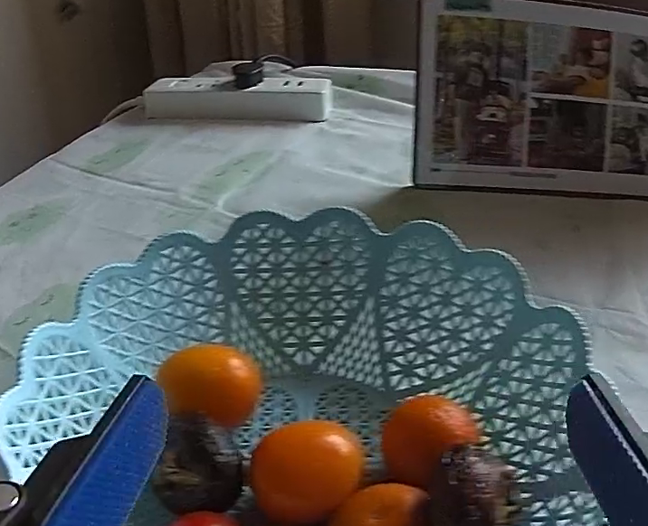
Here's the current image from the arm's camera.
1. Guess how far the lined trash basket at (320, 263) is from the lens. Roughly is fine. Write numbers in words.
No lined trash basket visible.
2. Point to a white power strip.
(237, 98)
3. Find a light blue lattice basket and give the pixel.
(332, 292)
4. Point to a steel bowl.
No steel bowl in this image.
